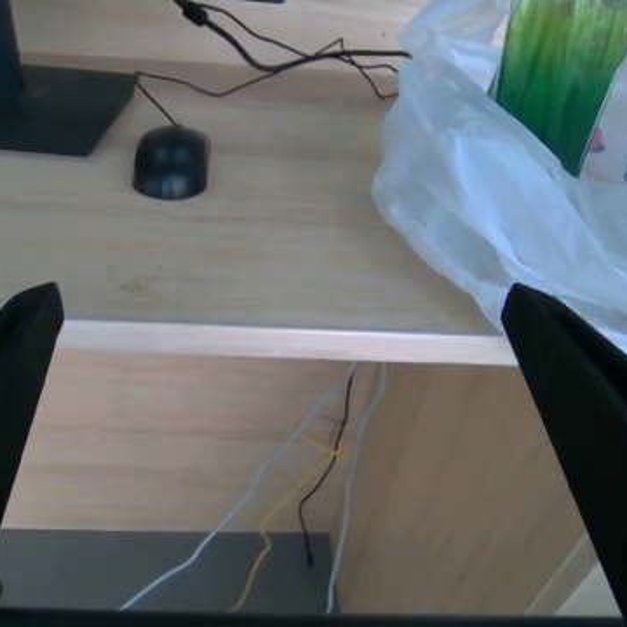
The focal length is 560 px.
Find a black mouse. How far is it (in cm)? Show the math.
Location: (173, 148)
Opposite edges: (134, 159), (205, 165)
Size in the image = √((205 − 134)² + (165 − 159)²) = 71 px
Physical size ≈ 4.8 cm
Depth = focal length × physical size ÷ size in the image = 560 × 4.8 ÷ 71 = 37.9 cm
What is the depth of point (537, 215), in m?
0.255
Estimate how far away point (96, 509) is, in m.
1.113
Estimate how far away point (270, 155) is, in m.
0.453
